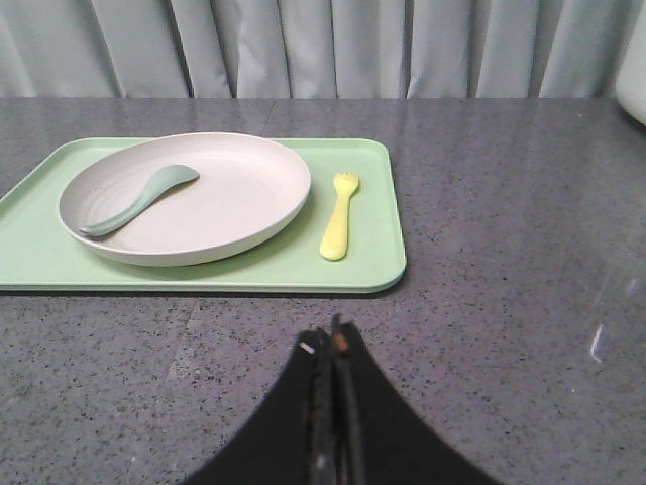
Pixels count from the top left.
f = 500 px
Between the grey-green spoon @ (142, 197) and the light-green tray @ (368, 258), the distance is 0.228 m.
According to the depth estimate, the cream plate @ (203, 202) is 0.488 m from the camera.
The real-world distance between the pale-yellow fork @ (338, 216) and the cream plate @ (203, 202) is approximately 0.136 m.
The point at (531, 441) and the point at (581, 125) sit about 0.489 m from each other.
